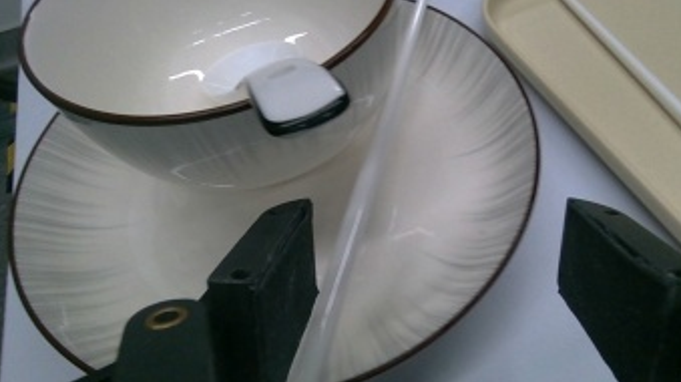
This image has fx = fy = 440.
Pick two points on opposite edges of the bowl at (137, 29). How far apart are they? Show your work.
Actual size ≈ 9.8 cm
Edges: (27, 75), (386, 75)
Apparent size = 386 - 27 = 359 px
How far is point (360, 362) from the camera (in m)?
0.117
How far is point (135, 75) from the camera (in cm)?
15.8
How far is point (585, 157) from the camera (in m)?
0.180
